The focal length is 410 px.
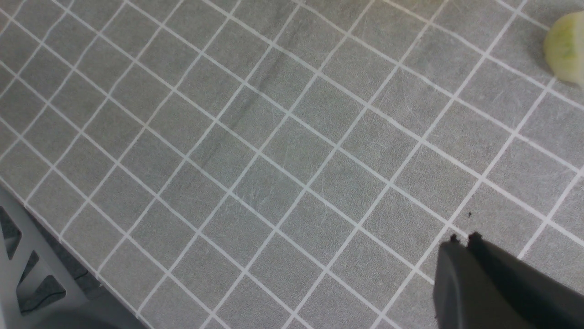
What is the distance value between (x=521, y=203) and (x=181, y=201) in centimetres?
25.4

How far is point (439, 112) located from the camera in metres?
0.307

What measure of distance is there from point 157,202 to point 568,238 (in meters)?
0.304

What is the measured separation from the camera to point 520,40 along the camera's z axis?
30.5 centimetres

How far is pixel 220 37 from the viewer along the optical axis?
14.15 inches

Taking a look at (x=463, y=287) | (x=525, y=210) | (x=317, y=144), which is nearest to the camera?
(x=463, y=287)

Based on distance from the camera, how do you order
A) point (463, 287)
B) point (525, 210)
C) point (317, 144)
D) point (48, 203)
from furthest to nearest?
point (48, 203)
point (317, 144)
point (525, 210)
point (463, 287)

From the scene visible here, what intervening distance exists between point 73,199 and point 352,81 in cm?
25.9

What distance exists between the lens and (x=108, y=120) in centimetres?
36.8

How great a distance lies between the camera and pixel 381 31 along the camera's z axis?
1.077 ft

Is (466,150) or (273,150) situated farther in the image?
(273,150)

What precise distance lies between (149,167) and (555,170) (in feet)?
1.014

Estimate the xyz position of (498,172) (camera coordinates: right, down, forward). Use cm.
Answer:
(13.8, 0.0, 29.1)

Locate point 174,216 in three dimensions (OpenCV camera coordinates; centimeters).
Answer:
(-10.3, 3.6, 33.8)

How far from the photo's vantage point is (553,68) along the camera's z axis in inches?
11.47

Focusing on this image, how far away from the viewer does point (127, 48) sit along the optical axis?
0.378 meters

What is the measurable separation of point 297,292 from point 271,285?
0.021 metres

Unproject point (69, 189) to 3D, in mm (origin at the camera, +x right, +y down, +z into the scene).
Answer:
(-202, 15, 364)

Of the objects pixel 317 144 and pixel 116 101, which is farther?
pixel 116 101

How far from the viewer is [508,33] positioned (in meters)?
0.307

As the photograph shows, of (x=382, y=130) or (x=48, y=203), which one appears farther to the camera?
(x=48, y=203)

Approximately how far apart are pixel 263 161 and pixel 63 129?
193 mm

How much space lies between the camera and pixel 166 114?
35.7 cm
